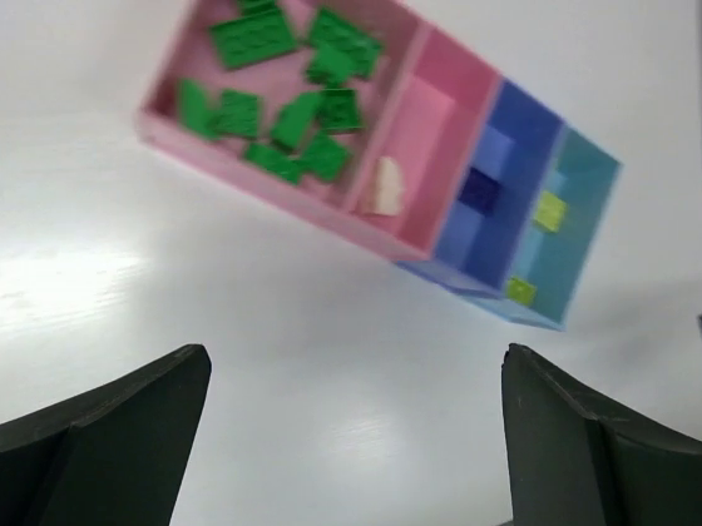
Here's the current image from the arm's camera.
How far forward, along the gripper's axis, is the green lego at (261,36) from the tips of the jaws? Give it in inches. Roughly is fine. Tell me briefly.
Around 12 in forward.

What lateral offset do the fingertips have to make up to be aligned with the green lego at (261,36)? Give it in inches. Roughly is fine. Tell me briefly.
About 3 in to the left, I think.

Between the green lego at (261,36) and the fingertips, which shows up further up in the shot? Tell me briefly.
The green lego at (261,36) is further up in the shot.

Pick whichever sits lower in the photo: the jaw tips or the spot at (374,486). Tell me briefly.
The spot at (374,486) is lower in the photo.

